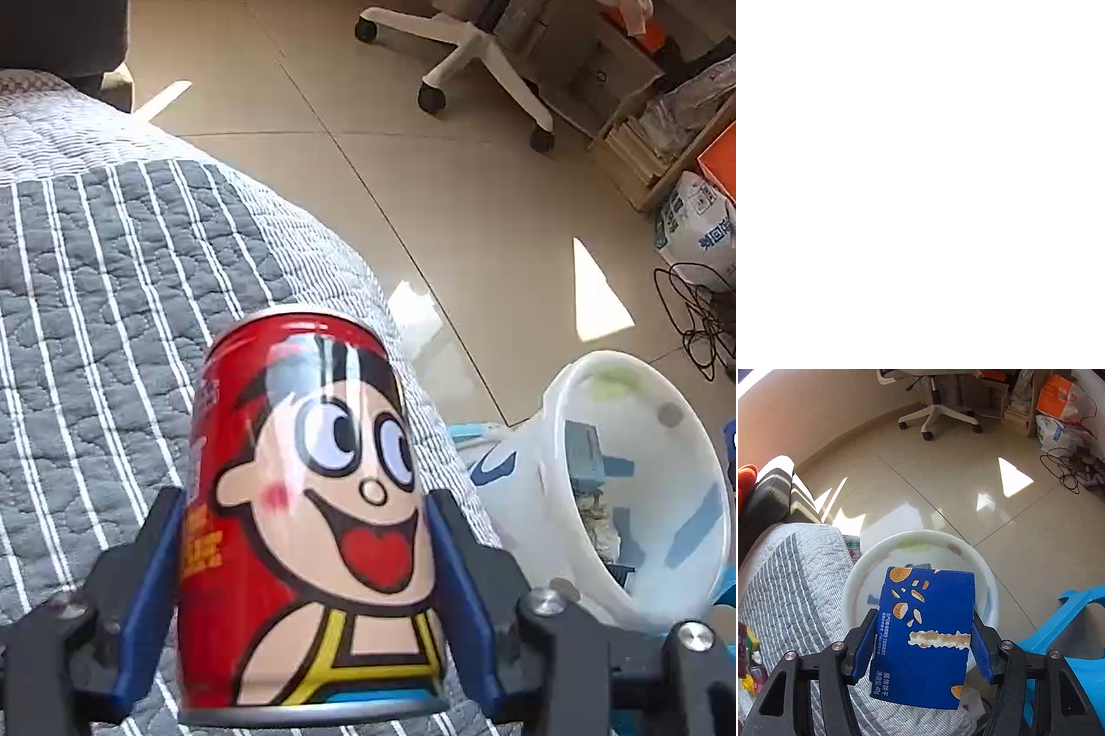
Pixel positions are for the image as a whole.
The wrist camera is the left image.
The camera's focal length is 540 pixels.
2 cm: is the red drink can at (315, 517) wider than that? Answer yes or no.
yes
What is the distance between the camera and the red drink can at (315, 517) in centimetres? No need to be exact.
9 cm
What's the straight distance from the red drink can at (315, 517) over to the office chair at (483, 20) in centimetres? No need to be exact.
139 cm
